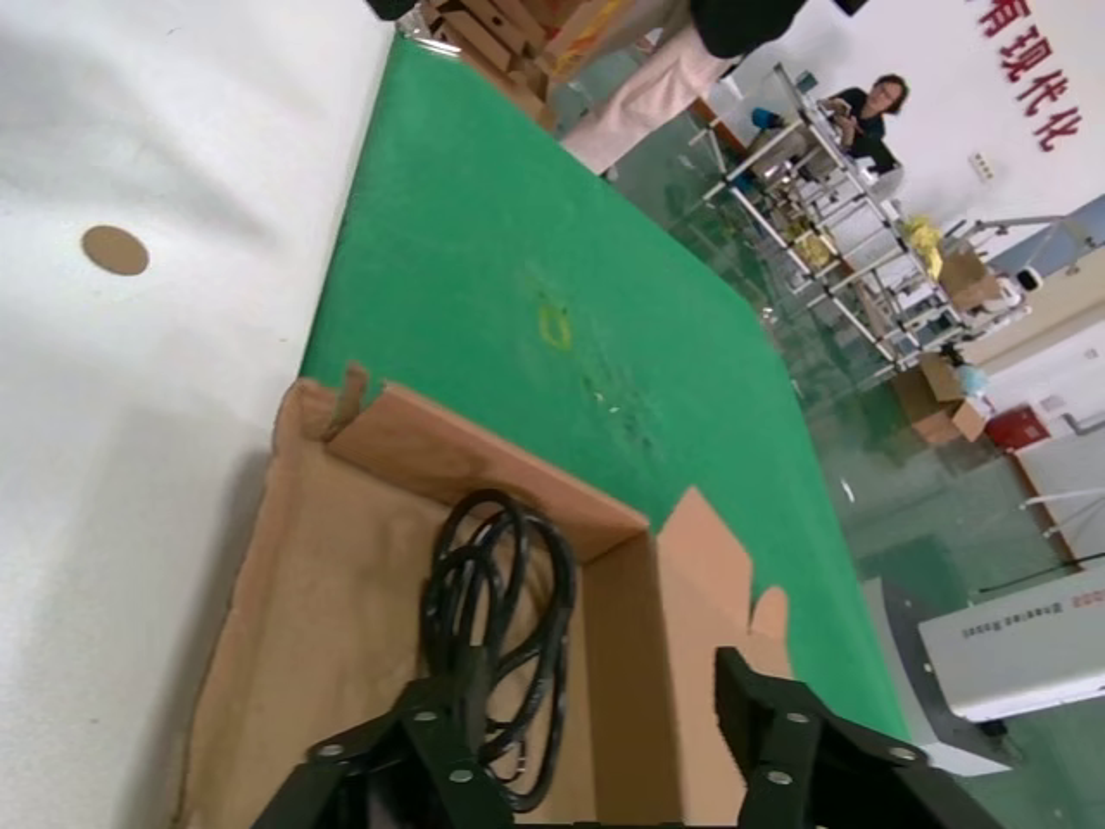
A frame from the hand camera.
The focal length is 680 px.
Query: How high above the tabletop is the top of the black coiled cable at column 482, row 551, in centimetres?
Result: 5.6 centimeters
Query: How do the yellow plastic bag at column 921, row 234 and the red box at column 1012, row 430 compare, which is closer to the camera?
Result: the yellow plastic bag
